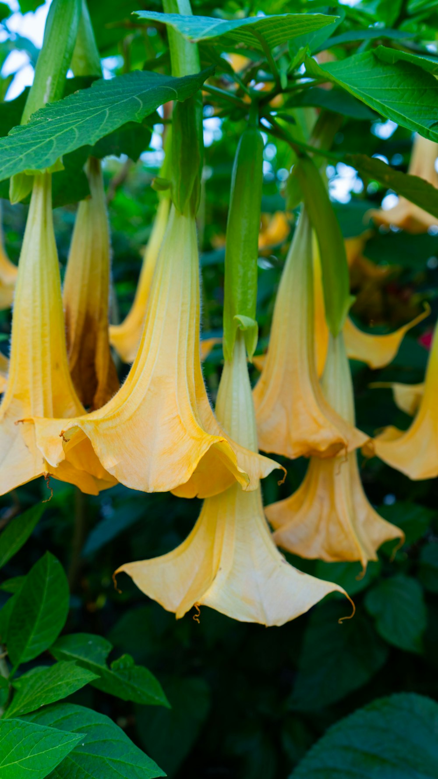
distance the green leaf @ (242, 28) and the pale yellow flower tube @ (230, 540)
(Unit: cm) Reply in plain English.

Close to 32 centimeters.

closest to cam between the green leaf @ (242, 28) and the point at (68, 7)? Reply in plain English.

The green leaf @ (242, 28) is closer.

Less than 90 centimeters from the camera: is that where the pale yellow flower tube @ (230, 540) is? (yes/no)

yes

From the viewpoint of this shot, is the point at (224, 566) under 30 centimeters away? (yes/no)

no

Guess how far the angel's trumpet flower @ (163, 397) is from the lens. (Unit: cm) Reply in plain English.

Estimated at 53 centimeters.

So how far away from us is the point at (123, 464) in this picture (cm)? Reply in plain English.

Maybe 50 centimeters.

